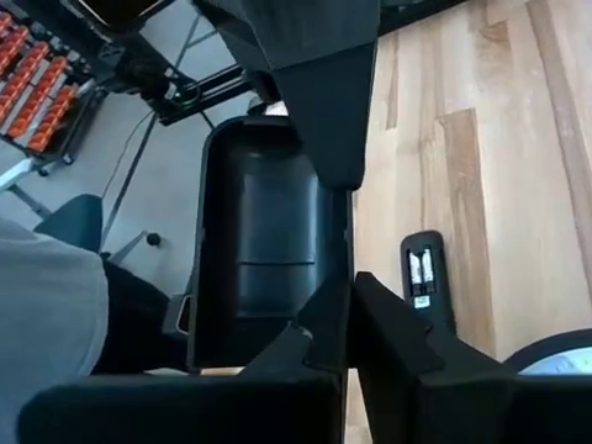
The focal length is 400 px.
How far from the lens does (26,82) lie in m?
3.098

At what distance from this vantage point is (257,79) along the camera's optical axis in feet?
2.218

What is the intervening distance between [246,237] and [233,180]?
0.065ft

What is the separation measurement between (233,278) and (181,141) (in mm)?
2461

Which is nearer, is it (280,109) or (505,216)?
(505,216)

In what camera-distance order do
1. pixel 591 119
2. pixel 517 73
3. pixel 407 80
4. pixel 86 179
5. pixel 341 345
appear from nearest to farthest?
pixel 341 345
pixel 591 119
pixel 517 73
pixel 407 80
pixel 86 179

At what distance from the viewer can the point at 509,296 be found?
1.043ft

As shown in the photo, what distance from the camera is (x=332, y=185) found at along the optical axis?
120mm

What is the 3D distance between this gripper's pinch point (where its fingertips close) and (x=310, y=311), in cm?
3.2

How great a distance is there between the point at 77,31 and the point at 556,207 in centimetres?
77.3

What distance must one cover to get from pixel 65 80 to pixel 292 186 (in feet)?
12.876

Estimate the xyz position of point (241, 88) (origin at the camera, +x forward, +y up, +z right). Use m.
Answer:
(0.717, 0.238, -0.097)

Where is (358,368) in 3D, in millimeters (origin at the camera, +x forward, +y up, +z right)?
(92, -34, 15)

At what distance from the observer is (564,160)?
34.6 cm

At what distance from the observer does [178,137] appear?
98.43 inches

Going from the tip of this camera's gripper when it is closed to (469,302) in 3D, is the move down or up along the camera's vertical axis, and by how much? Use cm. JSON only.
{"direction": "down", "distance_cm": 5.0}

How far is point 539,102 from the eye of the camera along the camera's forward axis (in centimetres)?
38.9

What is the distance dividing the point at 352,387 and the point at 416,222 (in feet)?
0.560

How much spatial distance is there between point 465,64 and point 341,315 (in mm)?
483

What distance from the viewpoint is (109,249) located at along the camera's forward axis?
7.368ft

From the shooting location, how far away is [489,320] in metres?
0.319

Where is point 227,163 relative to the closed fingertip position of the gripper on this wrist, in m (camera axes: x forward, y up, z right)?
(0.027, 0.038, -0.038)

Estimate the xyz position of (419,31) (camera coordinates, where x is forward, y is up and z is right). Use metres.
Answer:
(0.548, 0.265, 0.173)

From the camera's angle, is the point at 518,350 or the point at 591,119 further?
the point at 591,119

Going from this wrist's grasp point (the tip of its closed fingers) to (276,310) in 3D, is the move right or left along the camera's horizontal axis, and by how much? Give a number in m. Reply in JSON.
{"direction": "left", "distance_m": 0.021}

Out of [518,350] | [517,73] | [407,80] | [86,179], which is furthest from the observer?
[86,179]

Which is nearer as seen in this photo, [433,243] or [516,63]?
[433,243]
